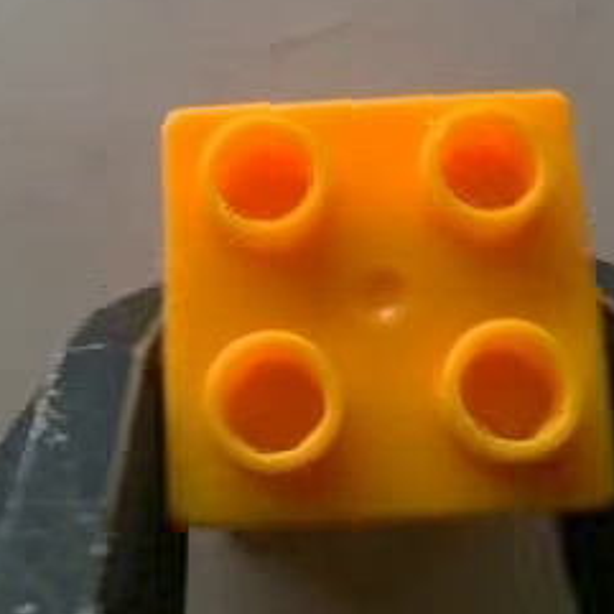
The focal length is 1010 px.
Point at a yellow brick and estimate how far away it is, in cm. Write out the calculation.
Location: (378, 304)
Edges: (161, 321), (598, 297)
Size in the image = sqrt((598 - 161)^2 + (321 - 297)^2) = 438 px
Real size: about 3.4 cm
Distance = focal length * real size / size in the image = 1010 * 3.4 / 438 = 7.8 cm
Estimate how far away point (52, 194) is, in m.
0.117
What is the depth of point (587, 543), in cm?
8.5
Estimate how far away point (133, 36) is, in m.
0.124
